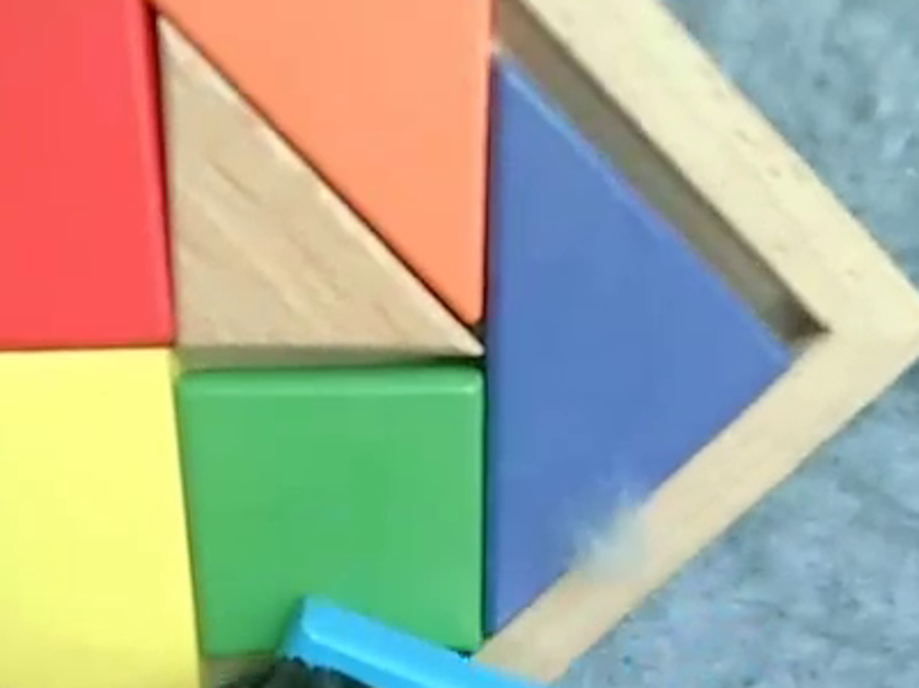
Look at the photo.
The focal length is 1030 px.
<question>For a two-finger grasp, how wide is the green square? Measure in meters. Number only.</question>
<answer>0.034</answer>
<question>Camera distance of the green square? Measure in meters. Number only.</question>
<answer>0.117</answer>
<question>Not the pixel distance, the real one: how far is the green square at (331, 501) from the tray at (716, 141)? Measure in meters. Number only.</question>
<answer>0.054</answer>
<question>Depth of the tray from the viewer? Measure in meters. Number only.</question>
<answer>0.100</answer>
